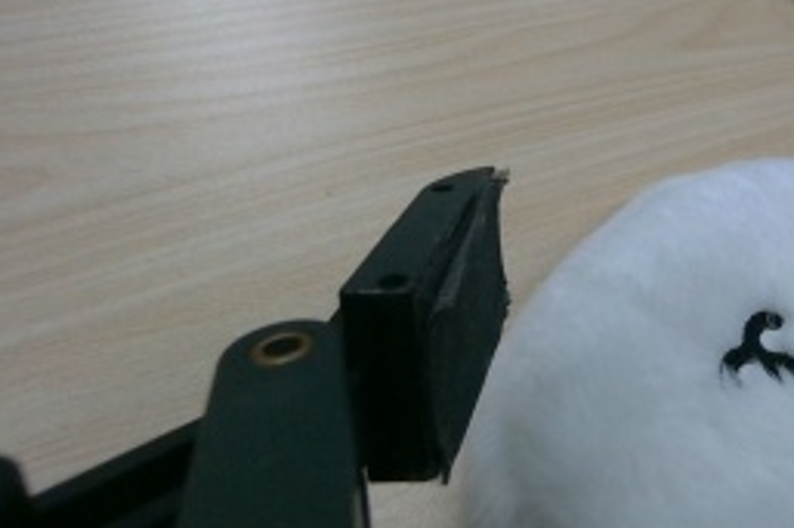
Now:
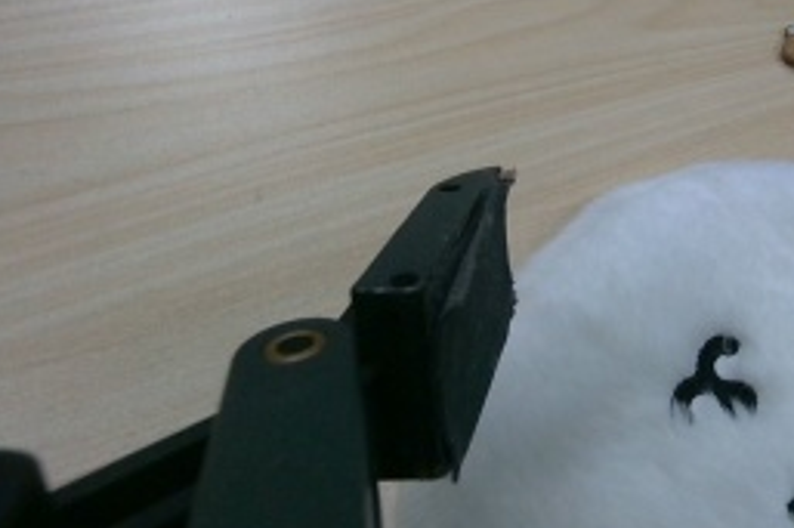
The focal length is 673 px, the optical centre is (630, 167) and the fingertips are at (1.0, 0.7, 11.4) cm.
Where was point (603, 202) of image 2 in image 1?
[650, 192]
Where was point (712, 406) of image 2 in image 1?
[759, 372]
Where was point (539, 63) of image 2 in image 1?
[582, 79]
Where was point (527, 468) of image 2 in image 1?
[588, 415]
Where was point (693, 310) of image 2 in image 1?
[739, 285]
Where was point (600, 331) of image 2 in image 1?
[652, 300]
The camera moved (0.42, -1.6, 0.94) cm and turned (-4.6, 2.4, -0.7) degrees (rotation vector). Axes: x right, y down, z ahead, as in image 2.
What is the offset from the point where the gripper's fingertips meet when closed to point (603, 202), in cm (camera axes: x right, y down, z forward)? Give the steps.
In image 1: (650, 192)
Lens distortion: small
With the camera's turn undone = (650, 192) rotated by (4.6, -2.4, 0.7) degrees = (622, 138)
Shift in y = 138 - 202 = -64 px
Pixels from centre = 138 - 167 = -29 px
Depth = (focal length × move down - pixels from centre × move ahead) / shift = (673 × (-1.6) - (-29) × 0.94) / (-64) = (-1076.8 - (-27.26)) / (-64) = -1049.54 / (-64) = 16.4 cm
Right of the camera = (x - centre x) × depth / focal length = (603 - 630) × 16.4 / 673 = -0.7 cm
Down from the camera = (y - centre y) × depth / focal length = (202 - 167) × 16.4 / 673 = 0.9 cm
Offset = (right, down, depth) - fingertips = (-0.7, 0.9, 16.4) - (1.0, 0.7, 11.4) = (-1.7, 0.2, 5.0) cm
Between the fingers? no
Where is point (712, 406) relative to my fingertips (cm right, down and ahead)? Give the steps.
In image 1: (759, 372)
Lens distortion: small
With the camera's turn undone = (759, 372) rotated by (4.6, -2.4, 0.7) degrees = (726, 314)
Shift in y = 314 - 406 = -92 px
Pixels from centre = 314 - 167 = 147 px
Depth = (focal length × move down - pixels from centre × move ahead) / shift = (673 × (-1.6) - 147 × 0.94) / (-92) = (-1076.8 - 138.18) / (-92) = -1214.98 / (-92) = 13.2 cm
Right of the camera = (x - centre x) × depth / focal length = (712 - 630) × 13.2 / 673 = 1.6 cm
Down from the camera = (y - centre y) × depth / focal length = (406 - 167) × 13.2 / 673 = 4.7 cm
Offset = (right, down, depth) - fingertips = (1.6, 4.7, 13.2) - (1.0, 0.7, 11.4) = (0.6, 4.0, 1.8) cm
Between the fingers? no
